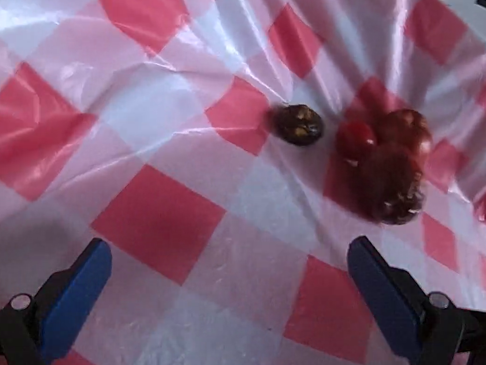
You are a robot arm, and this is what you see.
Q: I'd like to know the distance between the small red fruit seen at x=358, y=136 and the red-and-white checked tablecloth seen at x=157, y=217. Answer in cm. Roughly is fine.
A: 18 centimetres
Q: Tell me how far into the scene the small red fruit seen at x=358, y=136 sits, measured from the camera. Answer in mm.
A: 235 millimetres
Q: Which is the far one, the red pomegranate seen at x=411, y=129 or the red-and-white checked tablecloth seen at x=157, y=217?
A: the red pomegranate
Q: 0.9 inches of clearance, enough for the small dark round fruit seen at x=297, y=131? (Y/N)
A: N
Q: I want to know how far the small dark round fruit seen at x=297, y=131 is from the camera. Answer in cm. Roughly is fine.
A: 23 centimetres
